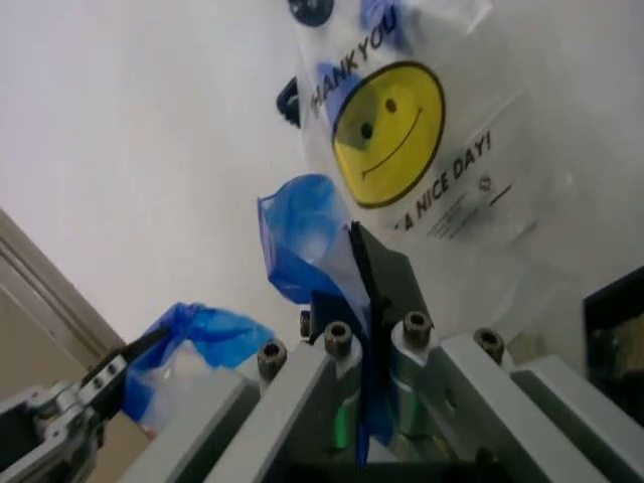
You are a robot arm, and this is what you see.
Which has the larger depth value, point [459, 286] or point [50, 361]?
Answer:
point [50, 361]
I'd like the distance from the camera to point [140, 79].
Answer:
21.0 inches
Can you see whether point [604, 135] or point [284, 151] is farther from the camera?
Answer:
point [284, 151]
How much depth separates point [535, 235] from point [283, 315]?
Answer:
8.2 inches
